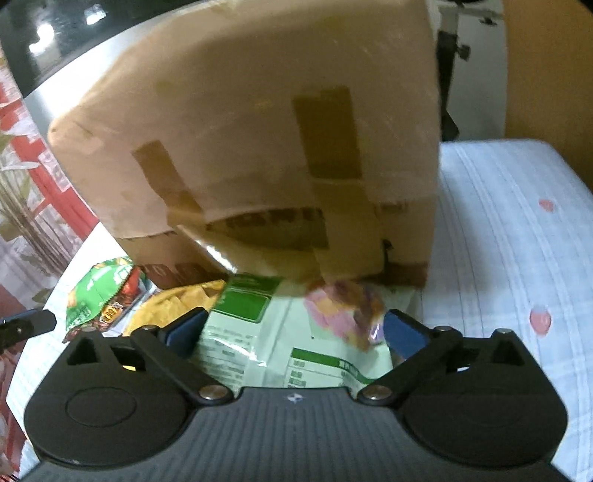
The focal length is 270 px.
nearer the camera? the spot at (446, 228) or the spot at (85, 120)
The spot at (85, 120) is closest.
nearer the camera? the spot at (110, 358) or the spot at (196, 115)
The spot at (110, 358) is closest.
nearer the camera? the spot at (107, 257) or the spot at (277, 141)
The spot at (277, 141) is closest.
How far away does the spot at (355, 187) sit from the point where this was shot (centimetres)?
15.7 centimetres.
